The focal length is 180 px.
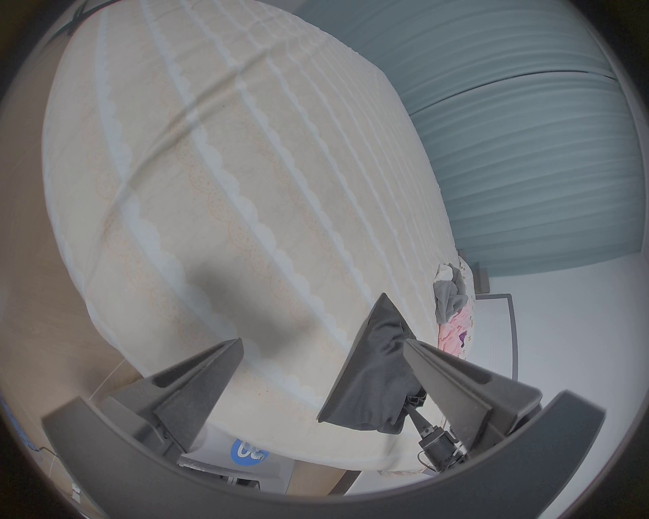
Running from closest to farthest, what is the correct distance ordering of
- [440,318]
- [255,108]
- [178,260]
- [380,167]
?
[178,260] < [255,108] < [380,167] < [440,318]

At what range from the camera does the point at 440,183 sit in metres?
1.238

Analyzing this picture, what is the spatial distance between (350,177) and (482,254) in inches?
74.47

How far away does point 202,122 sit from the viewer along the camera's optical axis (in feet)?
0.366

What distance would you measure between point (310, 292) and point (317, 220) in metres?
0.081

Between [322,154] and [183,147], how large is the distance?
0.169 meters

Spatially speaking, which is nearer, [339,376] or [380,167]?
[339,376]

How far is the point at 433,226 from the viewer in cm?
63.7

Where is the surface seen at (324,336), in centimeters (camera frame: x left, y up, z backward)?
(0.0, -8.3, -18.3)

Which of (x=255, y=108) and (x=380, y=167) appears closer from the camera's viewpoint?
(x=255, y=108)

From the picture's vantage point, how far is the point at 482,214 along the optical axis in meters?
1.161

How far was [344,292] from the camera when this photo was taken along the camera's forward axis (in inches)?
8.40

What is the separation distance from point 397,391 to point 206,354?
1.026 feet

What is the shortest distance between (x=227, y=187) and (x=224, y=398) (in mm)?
173

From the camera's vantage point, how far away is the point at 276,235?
0.158 m

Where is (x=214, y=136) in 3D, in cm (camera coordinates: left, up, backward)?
(9.8, 11.0, -12.1)

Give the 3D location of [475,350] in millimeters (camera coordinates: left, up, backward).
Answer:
(-1127, -675, -960)

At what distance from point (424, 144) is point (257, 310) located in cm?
162.6

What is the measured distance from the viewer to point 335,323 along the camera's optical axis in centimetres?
19.7

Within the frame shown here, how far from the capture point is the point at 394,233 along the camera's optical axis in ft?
1.093

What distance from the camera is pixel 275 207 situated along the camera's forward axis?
160 mm

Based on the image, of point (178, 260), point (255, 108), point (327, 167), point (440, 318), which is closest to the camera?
point (178, 260)

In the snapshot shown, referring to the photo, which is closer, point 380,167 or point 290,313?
point 290,313
